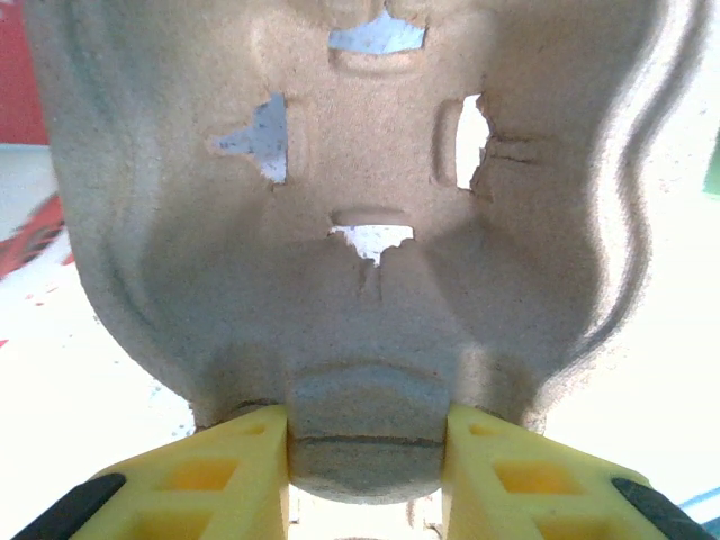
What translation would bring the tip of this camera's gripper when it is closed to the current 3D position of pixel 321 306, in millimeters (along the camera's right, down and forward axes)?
(-10, -26, 4)

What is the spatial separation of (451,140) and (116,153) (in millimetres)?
75

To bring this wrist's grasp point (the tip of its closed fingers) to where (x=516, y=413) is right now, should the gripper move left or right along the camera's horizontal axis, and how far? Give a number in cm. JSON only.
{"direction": "right", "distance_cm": 3.0}

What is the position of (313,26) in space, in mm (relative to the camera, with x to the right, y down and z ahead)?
(-11, -56, 101)

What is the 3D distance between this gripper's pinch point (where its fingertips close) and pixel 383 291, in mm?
31

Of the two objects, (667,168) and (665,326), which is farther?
(665,326)

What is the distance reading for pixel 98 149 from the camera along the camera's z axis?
0.070 meters

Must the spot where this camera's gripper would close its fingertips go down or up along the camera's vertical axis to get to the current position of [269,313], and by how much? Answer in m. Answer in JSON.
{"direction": "up", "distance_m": 0.025}

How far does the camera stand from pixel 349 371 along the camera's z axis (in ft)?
0.274

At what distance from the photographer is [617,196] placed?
0.072m

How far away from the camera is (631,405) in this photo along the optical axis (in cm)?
17.8

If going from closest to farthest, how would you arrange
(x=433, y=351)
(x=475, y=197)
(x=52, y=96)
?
1. (x=52, y=96)
2. (x=433, y=351)
3. (x=475, y=197)

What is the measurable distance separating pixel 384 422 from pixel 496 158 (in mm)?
64

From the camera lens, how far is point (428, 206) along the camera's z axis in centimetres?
11.5

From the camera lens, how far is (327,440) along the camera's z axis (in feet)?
0.279

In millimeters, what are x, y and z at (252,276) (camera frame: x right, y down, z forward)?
(-24, 2, 99)

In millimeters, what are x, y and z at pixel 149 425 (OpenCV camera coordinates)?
(-84, 63, 174)

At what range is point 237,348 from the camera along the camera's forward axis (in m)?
0.088

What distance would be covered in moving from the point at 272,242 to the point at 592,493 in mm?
82

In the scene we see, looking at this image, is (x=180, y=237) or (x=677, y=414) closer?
(x=180, y=237)

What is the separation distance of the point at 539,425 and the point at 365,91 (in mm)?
85

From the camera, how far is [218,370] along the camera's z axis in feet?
0.285

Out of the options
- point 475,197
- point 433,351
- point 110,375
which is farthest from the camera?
point 110,375

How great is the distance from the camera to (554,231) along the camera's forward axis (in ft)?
0.278

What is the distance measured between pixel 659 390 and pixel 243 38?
0.196 meters

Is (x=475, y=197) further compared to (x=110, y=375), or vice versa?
(x=110, y=375)
